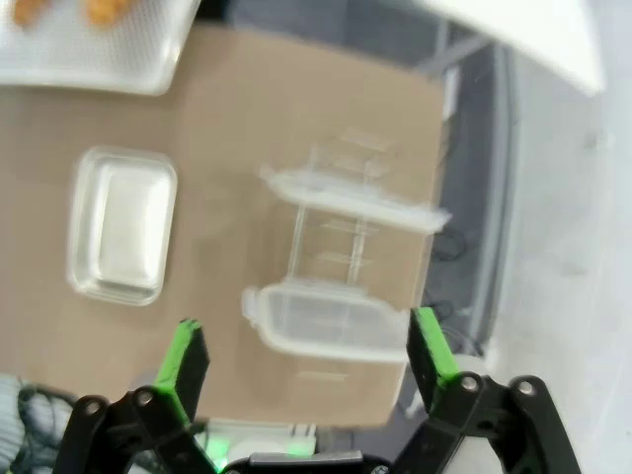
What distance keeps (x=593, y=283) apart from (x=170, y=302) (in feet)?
4.45

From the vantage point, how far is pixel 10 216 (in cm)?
39.4

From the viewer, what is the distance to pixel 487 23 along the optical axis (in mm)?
566

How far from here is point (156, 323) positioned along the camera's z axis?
46.3 centimetres

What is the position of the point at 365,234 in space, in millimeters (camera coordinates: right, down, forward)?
(71, -15, 525)

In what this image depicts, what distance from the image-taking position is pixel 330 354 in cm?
36.1

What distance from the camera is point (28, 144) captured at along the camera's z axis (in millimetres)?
393

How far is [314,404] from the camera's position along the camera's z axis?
530 mm

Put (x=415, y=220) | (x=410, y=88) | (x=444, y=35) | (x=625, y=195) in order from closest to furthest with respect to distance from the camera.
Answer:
1. (x=415, y=220)
2. (x=410, y=88)
3. (x=625, y=195)
4. (x=444, y=35)

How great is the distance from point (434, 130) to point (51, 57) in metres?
0.63

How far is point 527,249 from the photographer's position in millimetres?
1419

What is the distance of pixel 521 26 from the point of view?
0.59 metres

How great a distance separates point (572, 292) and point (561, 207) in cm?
35.4

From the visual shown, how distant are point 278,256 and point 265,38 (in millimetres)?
326

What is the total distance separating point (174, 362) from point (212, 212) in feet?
1.27

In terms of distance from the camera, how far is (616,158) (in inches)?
38.00

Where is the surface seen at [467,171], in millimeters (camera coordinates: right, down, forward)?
(702, -342, 1559)

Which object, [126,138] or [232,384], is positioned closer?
[126,138]

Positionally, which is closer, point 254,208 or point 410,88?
point 254,208

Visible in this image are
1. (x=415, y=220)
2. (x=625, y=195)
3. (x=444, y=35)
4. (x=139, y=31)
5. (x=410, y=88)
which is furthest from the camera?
(x=444, y=35)

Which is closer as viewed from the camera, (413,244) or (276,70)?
(276,70)

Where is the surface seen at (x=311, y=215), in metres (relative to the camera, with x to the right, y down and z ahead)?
(-0.008, -0.040, 0.504)

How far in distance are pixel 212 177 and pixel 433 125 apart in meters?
0.35
